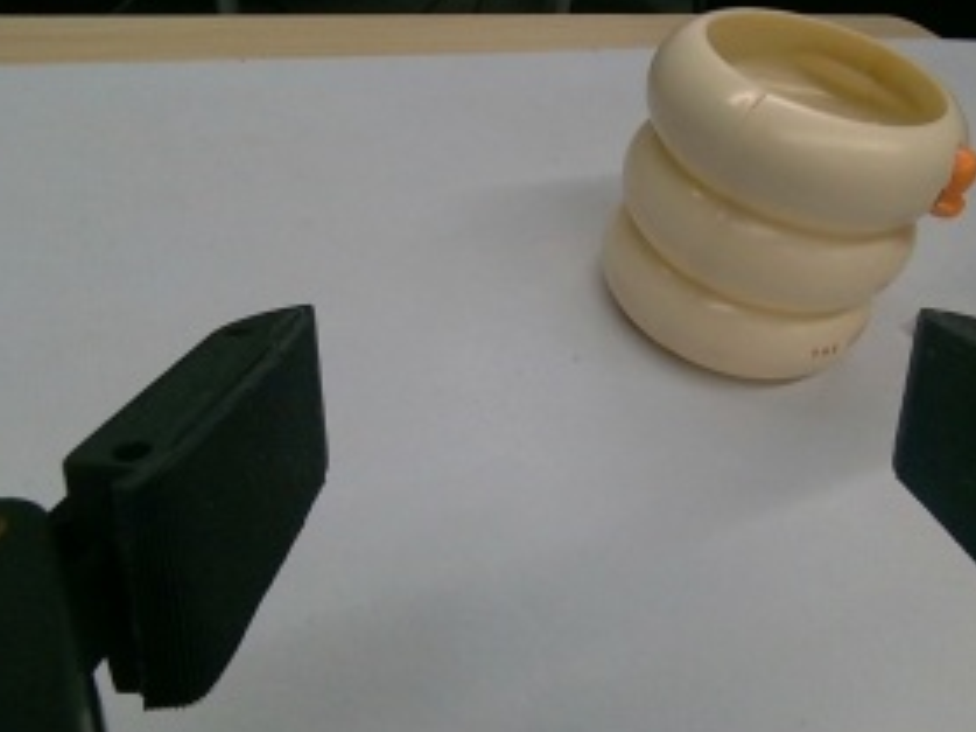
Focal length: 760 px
Q1. How wide does the pen holder measure? Report lengths in inches. Tell me briefly.
A1. Best guess: 3.7 inches.

